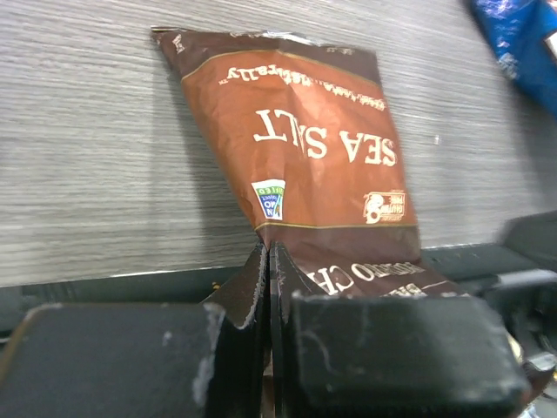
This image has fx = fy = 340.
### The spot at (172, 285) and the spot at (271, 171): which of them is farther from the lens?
The spot at (172, 285) is more distant.

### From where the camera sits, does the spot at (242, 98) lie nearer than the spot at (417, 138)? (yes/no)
yes

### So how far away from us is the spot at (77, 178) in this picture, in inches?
Its depth is about 7.2 inches.

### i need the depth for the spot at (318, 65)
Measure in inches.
It's roughly 8.0 inches from the lens.

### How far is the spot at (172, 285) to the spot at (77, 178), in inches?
About 3.1 inches apart.

